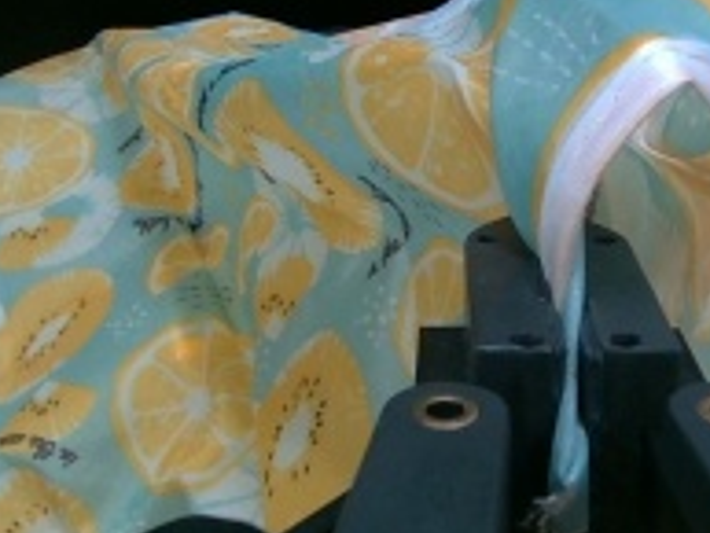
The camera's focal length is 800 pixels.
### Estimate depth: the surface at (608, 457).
The depth is 78 mm.

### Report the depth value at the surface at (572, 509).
82 mm, roughly.

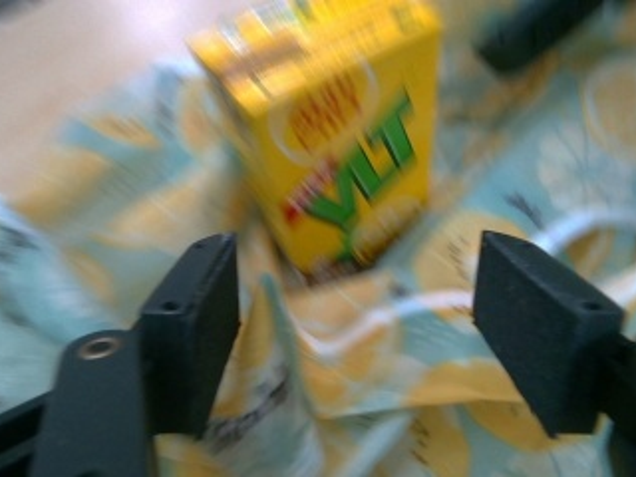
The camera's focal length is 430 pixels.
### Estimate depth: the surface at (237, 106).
The depth is 117 mm.

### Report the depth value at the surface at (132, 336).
69 mm, roughly.

